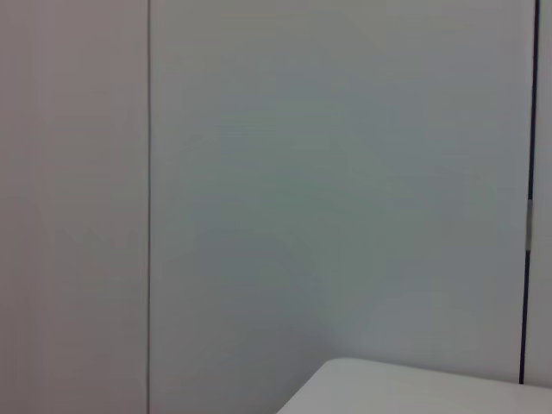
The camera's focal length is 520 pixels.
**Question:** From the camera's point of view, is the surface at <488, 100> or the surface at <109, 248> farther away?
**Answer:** The surface at <109, 248>.

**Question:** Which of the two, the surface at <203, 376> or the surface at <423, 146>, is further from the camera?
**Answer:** The surface at <203, 376>.

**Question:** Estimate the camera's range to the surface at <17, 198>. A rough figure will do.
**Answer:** Approx. 65 centimetres.

